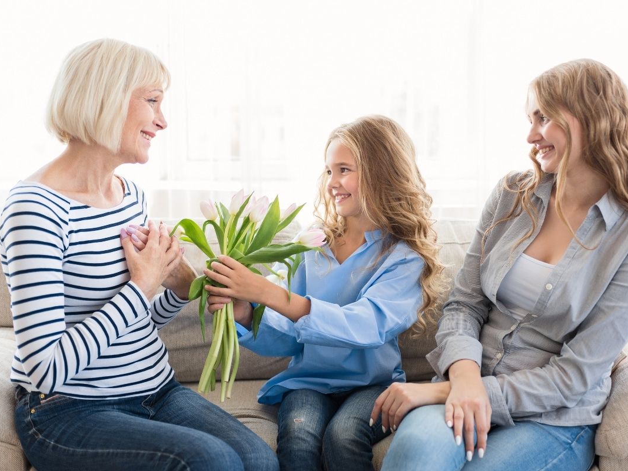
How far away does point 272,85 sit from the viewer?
105 inches

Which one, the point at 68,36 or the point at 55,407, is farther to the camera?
the point at 68,36

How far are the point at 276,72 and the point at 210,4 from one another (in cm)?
38

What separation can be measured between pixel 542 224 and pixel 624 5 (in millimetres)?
1566

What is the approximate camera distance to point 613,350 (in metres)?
1.46

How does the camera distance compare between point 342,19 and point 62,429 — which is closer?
point 62,429

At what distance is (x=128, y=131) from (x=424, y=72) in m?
1.57

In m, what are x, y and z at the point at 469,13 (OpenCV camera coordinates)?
(0.67, -0.95, 2.66)

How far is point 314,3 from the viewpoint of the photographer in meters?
2.63

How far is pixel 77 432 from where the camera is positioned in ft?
4.47

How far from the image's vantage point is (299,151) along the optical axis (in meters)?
2.69

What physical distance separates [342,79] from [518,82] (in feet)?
2.50

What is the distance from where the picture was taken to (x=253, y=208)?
1483 mm

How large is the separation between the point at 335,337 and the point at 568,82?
33.3 inches

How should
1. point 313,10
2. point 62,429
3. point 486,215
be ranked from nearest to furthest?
1. point 62,429
2. point 486,215
3. point 313,10

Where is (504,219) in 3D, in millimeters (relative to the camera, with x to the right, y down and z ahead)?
(521, -44, 1701)

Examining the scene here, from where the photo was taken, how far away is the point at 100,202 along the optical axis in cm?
151

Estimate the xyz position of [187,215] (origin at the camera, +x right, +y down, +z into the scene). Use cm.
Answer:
(-54, -8, 267)

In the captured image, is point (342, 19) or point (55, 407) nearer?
point (55, 407)

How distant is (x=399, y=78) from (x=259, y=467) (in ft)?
5.92

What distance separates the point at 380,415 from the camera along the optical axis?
1622 millimetres

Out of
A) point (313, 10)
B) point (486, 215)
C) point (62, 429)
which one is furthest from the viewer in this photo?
point (313, 10)

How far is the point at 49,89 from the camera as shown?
8.88 ft
